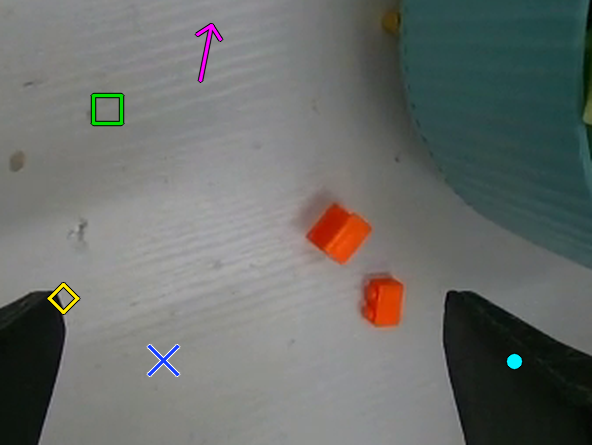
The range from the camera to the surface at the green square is 19.8 cm.
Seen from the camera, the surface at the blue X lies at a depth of 22.5 cm.
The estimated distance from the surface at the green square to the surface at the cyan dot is 13.9 cm.
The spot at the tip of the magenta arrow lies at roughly 20.4 cm from the camera.
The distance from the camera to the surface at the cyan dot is 10.6 cm.
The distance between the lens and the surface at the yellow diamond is 20.7 cm.
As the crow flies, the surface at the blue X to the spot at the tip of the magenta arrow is 10.8 cm.
